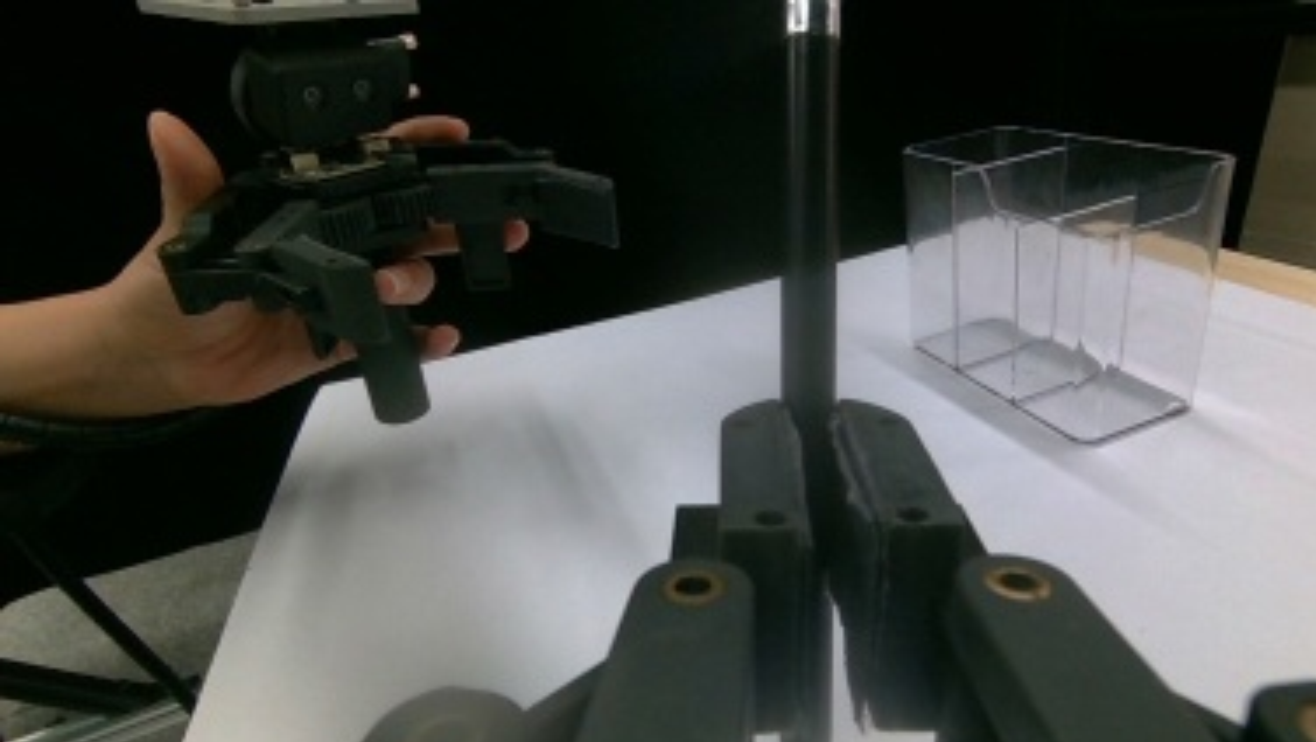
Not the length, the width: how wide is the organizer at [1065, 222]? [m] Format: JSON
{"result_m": 0.126}
